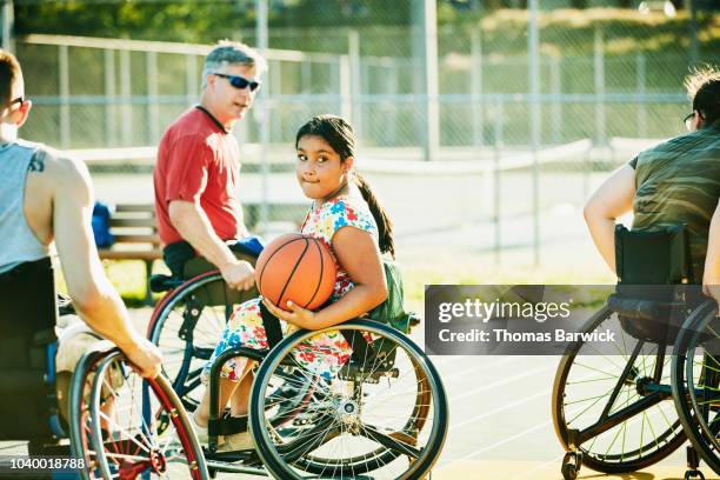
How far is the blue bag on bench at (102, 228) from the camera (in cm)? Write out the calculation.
Edge pixels: (99, 201), (104, 249)
Physical span ≈ 35.1 cm
Apparent span = sqrt((104 - 99)^2 + (249 - 201)^2) = 48 px
Focal length ≈ 1990 px
Distance from the camera = focal length * physical span / apparent span = 1990 * 35.1 / 48 = 1455.2 cm
